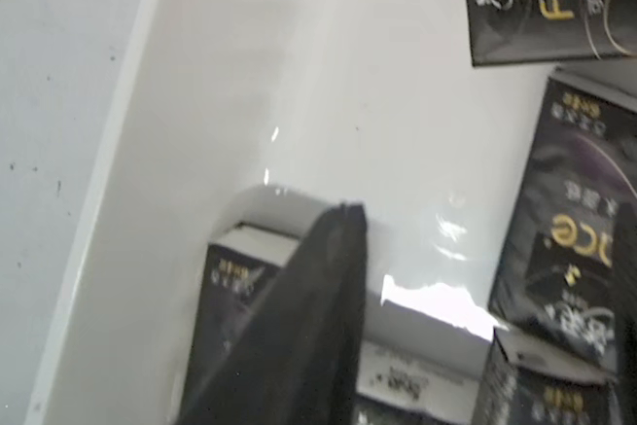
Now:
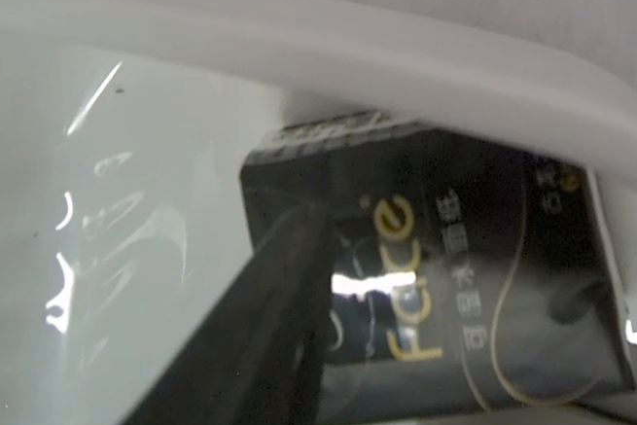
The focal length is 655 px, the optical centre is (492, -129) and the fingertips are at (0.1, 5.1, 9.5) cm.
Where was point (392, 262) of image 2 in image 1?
out of view
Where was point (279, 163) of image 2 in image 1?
out of view
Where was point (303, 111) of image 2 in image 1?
out of view
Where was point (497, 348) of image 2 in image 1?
[608, 14]
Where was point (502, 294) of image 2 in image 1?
out of view
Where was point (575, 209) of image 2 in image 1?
out of view
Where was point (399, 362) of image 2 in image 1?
[545, 20]
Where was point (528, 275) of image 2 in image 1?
out of view
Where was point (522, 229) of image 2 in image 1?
out of view
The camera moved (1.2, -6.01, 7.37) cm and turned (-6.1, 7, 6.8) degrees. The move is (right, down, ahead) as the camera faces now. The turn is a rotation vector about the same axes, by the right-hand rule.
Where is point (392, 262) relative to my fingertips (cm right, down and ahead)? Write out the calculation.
In image 1: out of view, so can't triangulate
Estimated depth ≈ 11.0 cm
Right of the camera ≈ -1.7 cm
Down from the camera ≈ 6.1 cm
Offset = (right, down, depth) - fingertips = (-1.7, 6.1, 11.0) - (0.1, 5.1, 9.5) = (-1.8, 1.0, 1.5) cm
Is that point where the fingertips would close? maybe
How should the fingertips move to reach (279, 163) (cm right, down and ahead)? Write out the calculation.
In image 1: out of view, so can't triangulate
Estimated depth ≈ 11.7 cm
Right of the camera ≈ -3.8 cm
Down from the camera ≈ 4.9 cm
Offset = (right, down, depth) - fingertips = (-3.8, 4.9, 11.7) - (0.1, 5.1, 9.5) = (-3.9, -0.2, 2.2) cm
Is that point where the fingertips would close? no
